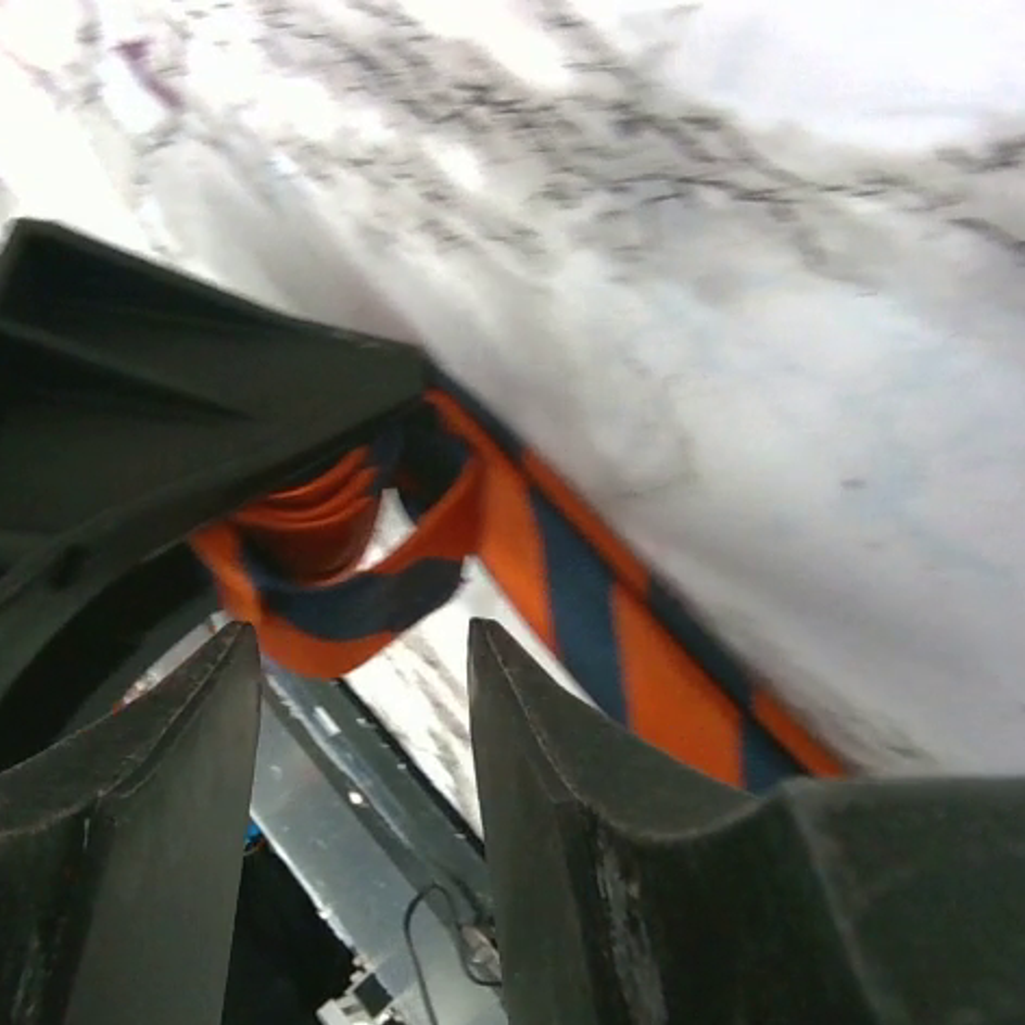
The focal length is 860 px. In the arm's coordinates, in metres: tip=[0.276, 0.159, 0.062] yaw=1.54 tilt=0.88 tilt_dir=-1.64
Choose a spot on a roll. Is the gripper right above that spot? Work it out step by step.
Roll: pixel (348, 570)
Where the gripper would land: (537, 518)
Gap right in the picture ≈ -0.021 m
Gap up in the picture ≈ -0.011 m
Picture right, in the arm's axes = (cos(yaw), sin(yaw)) = (cos(1.54), sin(1.54)) = (0.031, 1.000)
Picture up, in the arm's axes = (-sin(yaw), cos(yaw)) = (-1.000, 0.031)
Move = gap right × picture right + gap up × picture up = -0.021 × (0.031, 1.000) + (-0.011) × (-1.000, 0.031) = (0.010, -0.021) m
Goal = tip + move = (0.276, 0.159) + (0.010, -0.021) = (0.286, 0.138) m
Length of the move = √(0.010² + (-0.021)²) = 0.023 m
Lined up (within 0.02 m)? 0.023 ≥ 0.02, so no
